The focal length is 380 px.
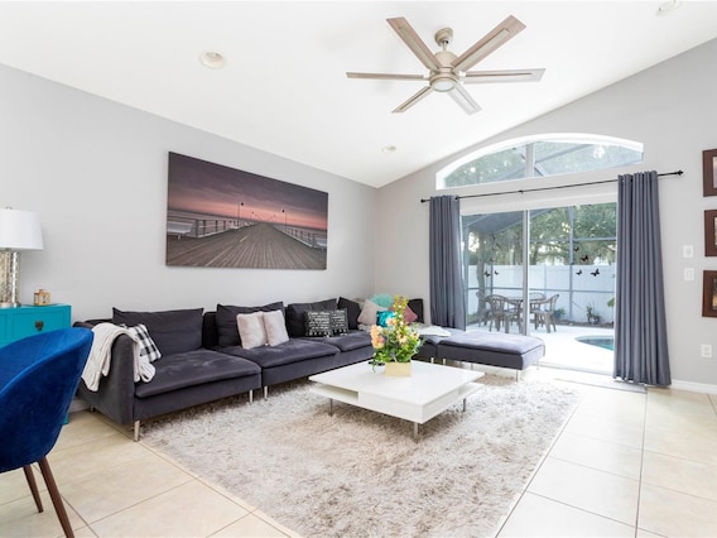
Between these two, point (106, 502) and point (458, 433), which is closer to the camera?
point (106, 502)

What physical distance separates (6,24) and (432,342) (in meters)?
4.46

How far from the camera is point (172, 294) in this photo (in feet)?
12.9

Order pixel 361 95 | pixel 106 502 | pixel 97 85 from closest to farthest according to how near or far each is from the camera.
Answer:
1. pixel 106 502
2. pixel 97 85
3. pixel 361 95

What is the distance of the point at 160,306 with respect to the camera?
385cm

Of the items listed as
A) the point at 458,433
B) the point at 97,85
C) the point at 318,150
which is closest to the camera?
the point at 458,433

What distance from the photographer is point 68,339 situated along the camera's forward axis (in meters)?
1.69

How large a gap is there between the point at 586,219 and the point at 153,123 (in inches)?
191

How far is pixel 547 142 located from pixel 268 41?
3.64 metres

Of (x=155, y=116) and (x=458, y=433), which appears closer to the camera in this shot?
(x=458, y=433)

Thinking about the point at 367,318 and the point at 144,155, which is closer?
the point at 144,155

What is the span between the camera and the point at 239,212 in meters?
4.45

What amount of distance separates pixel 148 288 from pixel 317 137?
2.47 meters

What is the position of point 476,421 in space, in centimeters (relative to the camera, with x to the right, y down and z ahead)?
(93, 120, 299)

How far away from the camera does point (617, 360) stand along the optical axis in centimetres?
410

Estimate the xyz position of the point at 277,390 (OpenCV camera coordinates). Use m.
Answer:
(-0.79, 1.20, 3.81)

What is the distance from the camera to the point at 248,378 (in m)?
3.31

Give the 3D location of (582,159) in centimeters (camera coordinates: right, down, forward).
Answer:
(274, -133, 457)

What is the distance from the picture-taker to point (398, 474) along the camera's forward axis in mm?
2224

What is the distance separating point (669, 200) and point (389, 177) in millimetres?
3616

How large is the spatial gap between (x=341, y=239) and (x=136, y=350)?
3529mm

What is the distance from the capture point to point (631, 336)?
4044 mm

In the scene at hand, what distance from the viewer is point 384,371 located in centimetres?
326
